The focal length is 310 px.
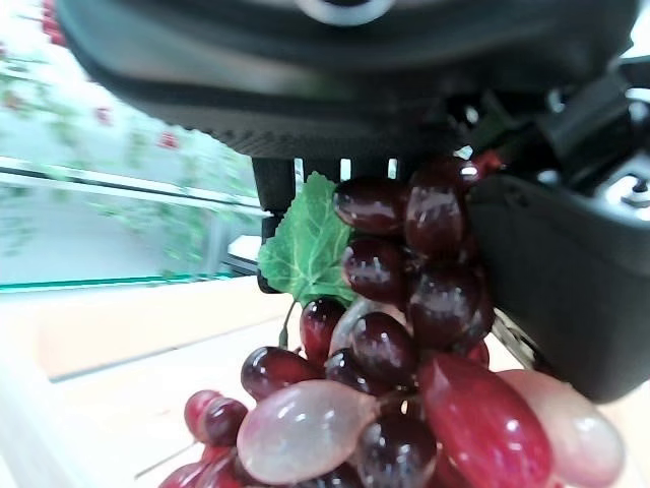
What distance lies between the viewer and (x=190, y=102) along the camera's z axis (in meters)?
0.06

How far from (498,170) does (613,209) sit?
0.068 ft

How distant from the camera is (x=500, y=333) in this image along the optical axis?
0.09 m

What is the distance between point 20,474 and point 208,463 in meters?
0.13

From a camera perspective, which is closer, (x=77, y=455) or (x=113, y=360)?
(x=77, y=455)

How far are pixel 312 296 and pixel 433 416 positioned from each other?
55mm

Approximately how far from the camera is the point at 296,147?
77 mm

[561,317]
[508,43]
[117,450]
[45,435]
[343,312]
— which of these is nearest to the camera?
[508,43]

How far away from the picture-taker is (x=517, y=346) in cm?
8.6

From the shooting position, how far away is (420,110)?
0.192 feet

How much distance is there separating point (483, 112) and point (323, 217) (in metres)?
0.06

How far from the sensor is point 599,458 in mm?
68

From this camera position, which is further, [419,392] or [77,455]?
[77,455]

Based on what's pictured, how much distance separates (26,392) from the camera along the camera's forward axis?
5.61 inches

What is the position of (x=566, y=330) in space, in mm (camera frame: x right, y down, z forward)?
(49, 17, 68)

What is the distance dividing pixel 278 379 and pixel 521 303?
0.07m

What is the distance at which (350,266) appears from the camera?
90 millimetres

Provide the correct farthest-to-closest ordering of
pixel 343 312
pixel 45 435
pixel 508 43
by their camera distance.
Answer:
pixel 45 435, pixel 343 312, pixel 508 43

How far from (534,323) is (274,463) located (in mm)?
67

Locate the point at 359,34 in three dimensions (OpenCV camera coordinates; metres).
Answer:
(0.003, -0.033, 0.046)

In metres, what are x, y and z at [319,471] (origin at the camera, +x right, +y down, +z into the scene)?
(-0.005, 0.049, 0.069)

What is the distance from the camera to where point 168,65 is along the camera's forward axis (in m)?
0.05
